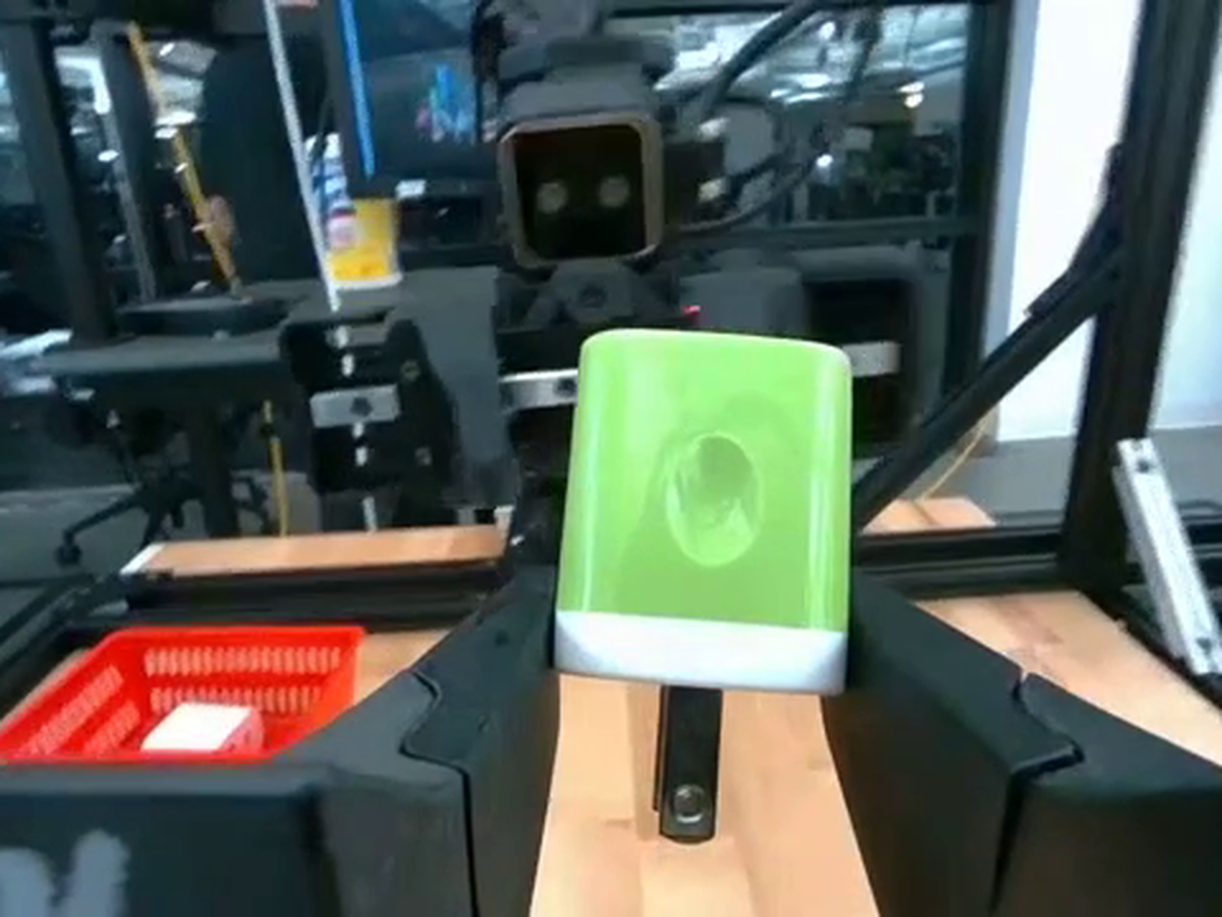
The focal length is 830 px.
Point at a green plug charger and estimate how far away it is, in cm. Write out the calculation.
Pixel: (703, 556)
Opposite edges: (697, 686), (716, 335)
Apparent span = √((716 - 697)² + (686 - 335)²) = 352 px
True span ≈ 3.7 cm
Distance = focal length · true span / apparent span = 830 · 3.7 / 352 = 8.7 cm
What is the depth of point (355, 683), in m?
0.519
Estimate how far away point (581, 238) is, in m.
0.243
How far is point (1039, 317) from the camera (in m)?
0.517
